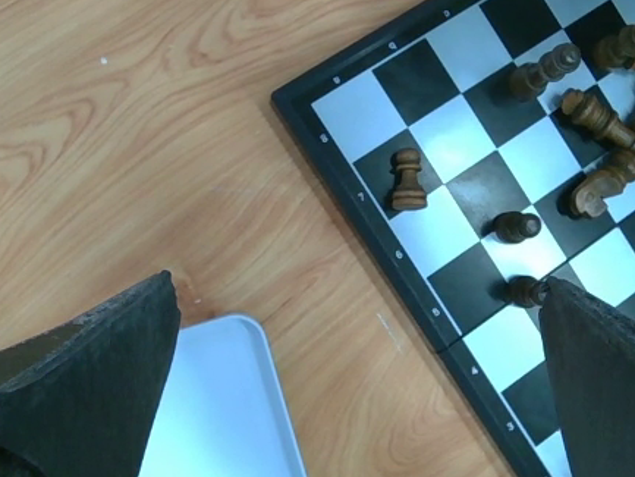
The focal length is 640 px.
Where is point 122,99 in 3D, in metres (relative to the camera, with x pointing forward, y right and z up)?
(0.300, -0.090, 0.065)

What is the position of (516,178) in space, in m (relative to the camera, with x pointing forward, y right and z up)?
(0.298, 0.096, 0.029)

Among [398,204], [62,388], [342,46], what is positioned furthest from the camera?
[342,46]

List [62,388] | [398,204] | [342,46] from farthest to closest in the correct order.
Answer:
[342,46] → [398,204] → [62,388]

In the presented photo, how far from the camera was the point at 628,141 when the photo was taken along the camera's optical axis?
0.29 m

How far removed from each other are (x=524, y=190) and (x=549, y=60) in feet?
0.21

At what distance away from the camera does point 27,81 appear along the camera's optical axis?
0.972 feet

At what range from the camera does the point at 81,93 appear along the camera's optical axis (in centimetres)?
29.8

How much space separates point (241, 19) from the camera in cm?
30.5

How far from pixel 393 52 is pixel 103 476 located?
236 millimetres

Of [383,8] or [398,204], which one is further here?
[383,8]

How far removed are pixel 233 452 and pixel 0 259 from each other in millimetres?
136

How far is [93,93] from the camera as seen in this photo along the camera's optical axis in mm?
299

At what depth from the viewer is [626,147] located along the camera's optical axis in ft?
0.96

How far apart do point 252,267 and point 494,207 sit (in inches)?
4.65

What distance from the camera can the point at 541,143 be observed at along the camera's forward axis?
0.30m

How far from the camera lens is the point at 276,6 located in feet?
1.01

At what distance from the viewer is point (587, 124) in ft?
0.95

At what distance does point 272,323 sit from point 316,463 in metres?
0.07

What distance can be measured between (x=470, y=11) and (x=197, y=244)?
0.562 feet

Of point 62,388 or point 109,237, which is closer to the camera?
point 62,388

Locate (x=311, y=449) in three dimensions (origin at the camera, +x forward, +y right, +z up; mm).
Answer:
(303, -2, -99)

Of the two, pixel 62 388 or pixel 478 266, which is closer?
pixel 62 388
